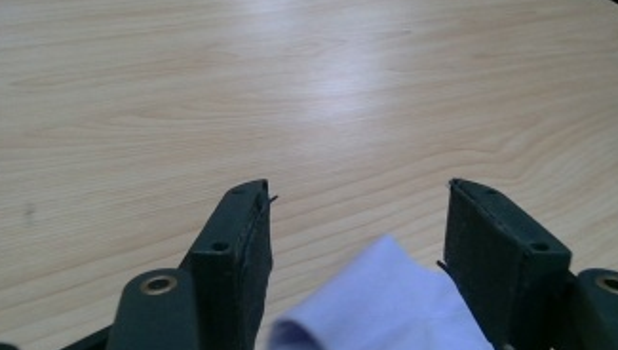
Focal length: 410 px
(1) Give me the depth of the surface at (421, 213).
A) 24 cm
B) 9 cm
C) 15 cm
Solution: A)
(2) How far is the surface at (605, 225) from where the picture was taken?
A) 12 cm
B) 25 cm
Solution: B)
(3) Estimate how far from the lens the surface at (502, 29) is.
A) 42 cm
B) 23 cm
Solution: A)
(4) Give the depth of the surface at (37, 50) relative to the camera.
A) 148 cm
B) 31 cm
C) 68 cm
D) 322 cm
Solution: B)
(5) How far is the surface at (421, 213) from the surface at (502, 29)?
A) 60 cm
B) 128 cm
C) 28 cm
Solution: C)
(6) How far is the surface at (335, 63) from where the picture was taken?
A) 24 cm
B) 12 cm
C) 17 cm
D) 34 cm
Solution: D)
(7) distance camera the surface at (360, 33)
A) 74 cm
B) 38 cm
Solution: B)
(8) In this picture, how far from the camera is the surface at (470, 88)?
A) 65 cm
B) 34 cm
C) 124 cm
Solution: B)
